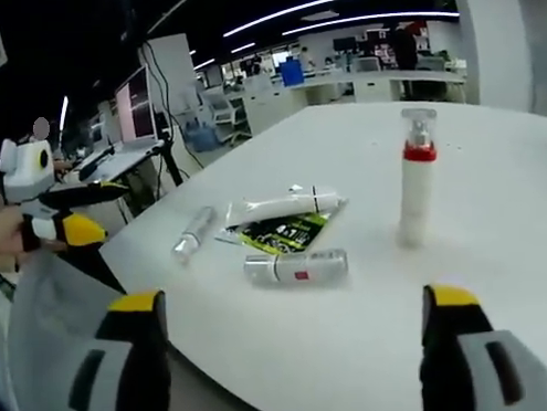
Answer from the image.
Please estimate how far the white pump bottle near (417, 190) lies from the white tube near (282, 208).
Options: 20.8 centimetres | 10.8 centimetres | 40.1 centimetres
20.8 centimetres
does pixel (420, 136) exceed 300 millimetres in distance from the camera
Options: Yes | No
No
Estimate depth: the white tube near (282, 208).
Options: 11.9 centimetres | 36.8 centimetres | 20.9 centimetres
36.8 centimetres
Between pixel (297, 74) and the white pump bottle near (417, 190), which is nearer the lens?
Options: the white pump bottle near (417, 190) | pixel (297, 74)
the white pump bottle near (417, 190)
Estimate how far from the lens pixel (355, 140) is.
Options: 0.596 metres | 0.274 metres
0.596 metres
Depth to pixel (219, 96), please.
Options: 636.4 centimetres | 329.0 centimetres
329.0 centimetres
